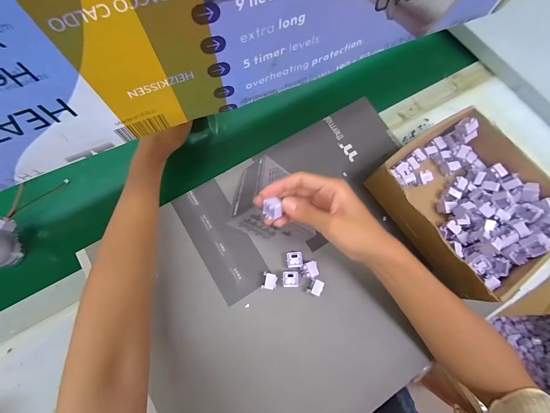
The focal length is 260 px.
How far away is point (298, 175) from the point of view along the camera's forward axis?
278 mm

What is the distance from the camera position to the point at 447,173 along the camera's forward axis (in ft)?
1.32

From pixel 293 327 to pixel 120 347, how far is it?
7.76 inches

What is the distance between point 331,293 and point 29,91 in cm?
34.0

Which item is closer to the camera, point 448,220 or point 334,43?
point 334,43

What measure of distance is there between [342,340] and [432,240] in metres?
0.17

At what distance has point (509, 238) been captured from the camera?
326 mm

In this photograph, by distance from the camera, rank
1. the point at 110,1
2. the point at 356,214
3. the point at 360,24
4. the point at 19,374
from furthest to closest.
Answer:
the point at 19,374 > the point at 356,214 > the point at 360,24 > the point at 110,1

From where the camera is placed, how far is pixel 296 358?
32.7 cm

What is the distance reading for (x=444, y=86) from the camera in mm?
467

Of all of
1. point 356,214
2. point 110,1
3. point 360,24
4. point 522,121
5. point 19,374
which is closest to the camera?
point 110,1

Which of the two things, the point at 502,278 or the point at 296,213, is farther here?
the point at 502,278

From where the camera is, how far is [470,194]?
1.253ft

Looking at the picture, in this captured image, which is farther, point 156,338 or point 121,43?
point 156,338

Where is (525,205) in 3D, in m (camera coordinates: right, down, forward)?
(0.333, -0.001, 0.345)

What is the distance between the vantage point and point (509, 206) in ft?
1.16

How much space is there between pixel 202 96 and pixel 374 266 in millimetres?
243

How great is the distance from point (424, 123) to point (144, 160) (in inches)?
17.06

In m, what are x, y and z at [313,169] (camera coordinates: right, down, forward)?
(0.060, -0.057, 0.400)

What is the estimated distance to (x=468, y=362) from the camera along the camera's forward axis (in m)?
0.29

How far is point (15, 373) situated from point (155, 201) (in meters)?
0.27

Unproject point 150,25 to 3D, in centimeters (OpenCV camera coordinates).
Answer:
(-5.2, -7.5, 10.8)

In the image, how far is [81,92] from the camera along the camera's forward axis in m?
0.12
